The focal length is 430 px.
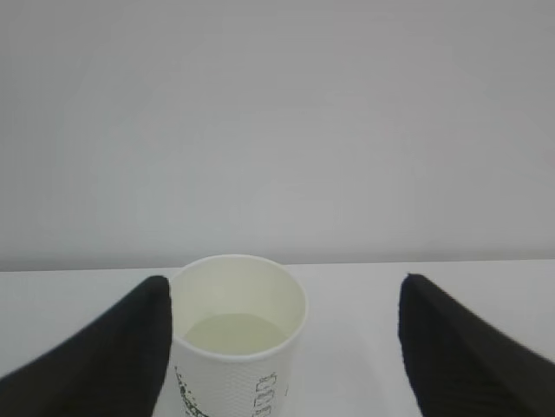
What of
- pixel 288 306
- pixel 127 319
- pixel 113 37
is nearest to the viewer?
pixel 127 319

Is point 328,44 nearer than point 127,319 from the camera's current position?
No

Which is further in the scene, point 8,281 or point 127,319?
point 8,281

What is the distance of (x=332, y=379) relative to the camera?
1.100 feet

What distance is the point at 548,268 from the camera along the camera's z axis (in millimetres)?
486

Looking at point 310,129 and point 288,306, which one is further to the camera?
point 310,129

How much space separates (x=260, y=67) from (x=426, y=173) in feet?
0.70

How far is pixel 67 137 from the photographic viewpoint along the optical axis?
1.328ft

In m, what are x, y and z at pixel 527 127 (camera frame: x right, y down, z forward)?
(0.261, -0.070, 0.450)

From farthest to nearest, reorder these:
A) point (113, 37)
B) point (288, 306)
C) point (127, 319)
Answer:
point (113, 37), point (288, 306), point (127, 319)

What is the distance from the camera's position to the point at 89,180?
427 millimetres

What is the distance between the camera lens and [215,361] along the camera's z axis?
0.20 meters

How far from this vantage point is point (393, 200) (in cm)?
47.6

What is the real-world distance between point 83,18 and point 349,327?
35.1cm

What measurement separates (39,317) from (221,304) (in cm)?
20.5

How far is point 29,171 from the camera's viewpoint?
16.41 inches

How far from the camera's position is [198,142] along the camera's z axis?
42.0cm

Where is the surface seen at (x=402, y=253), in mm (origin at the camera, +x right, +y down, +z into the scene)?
(150, 70, 512)

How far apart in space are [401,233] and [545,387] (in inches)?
17.43

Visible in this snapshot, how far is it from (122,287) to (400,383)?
272 mm

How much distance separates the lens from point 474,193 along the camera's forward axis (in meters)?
0.48

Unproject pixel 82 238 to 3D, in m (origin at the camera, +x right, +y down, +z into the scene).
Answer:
(-0.208, 0.047, 0.458)

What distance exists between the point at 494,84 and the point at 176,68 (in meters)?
0.31
